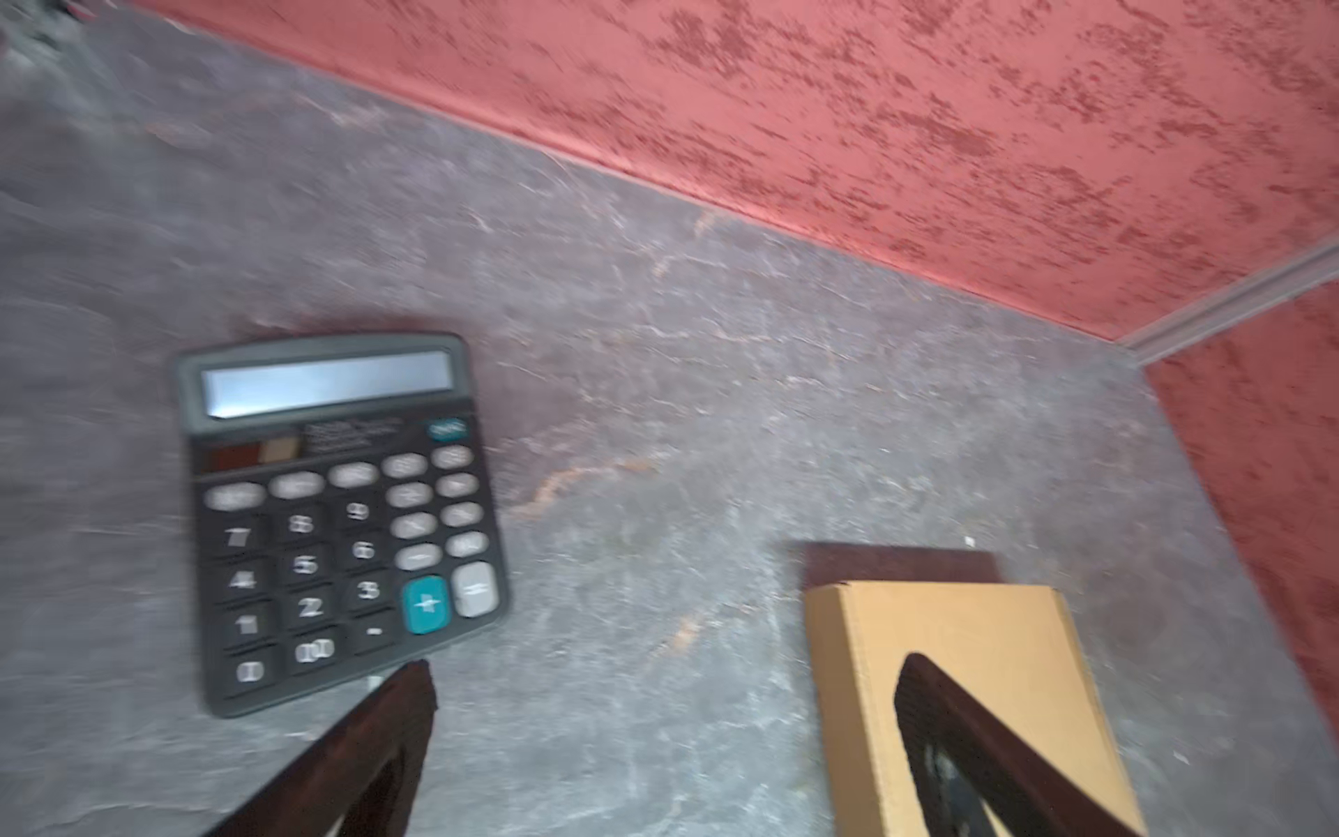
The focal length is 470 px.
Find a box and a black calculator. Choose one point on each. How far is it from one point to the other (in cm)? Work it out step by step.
Box: pixel (963, 653), depth ≈ 29.5 cm
Black calculator: pixel (333, 522), depth ≈ 21.3 cm
Difference in the image plane ≈ 35.1 cm
Depth difference = 29.5 − 21.3 = 8.2 cm
Distance = √(difference in the image plane² + depth difference²) = √(35.1² + 8.2²) = 36.0 cm
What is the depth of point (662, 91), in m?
0.385
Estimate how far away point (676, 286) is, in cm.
38.9
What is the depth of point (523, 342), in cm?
31.4
